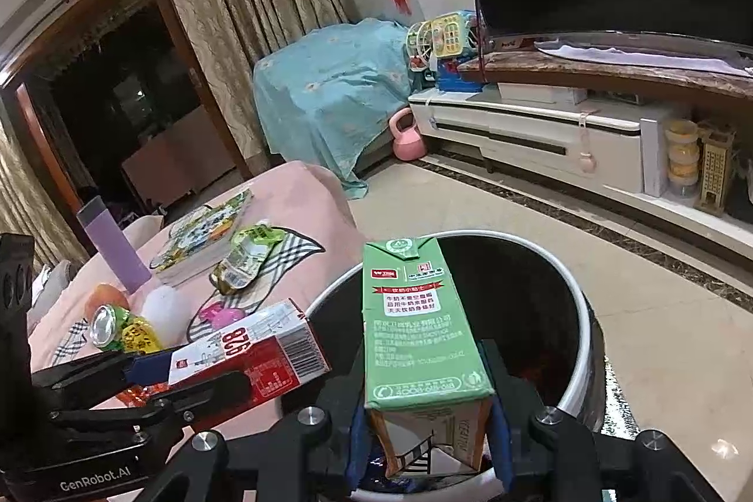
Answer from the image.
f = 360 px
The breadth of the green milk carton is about 3.2 cm.
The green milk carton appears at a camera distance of 8.8 cm.
